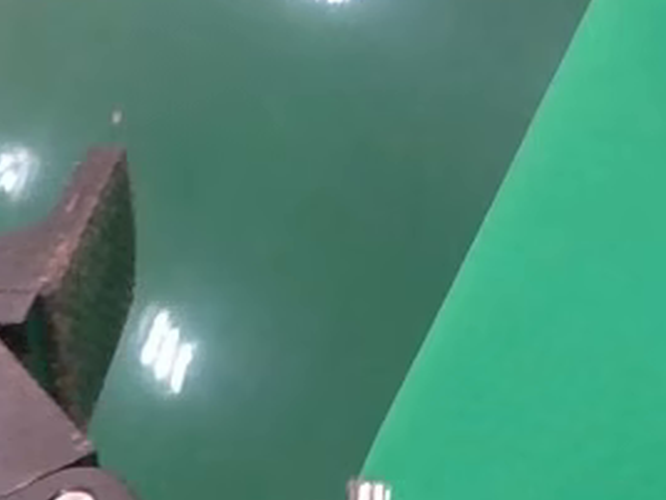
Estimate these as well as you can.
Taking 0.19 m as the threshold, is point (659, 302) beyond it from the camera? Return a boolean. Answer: true
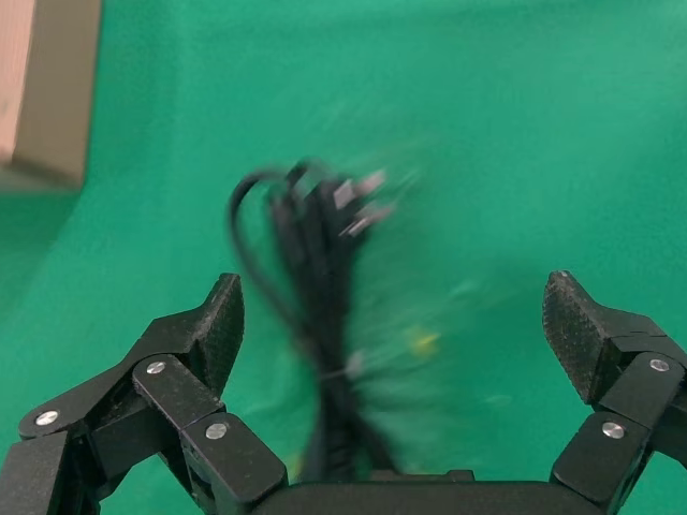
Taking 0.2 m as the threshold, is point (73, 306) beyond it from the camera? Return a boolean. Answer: true
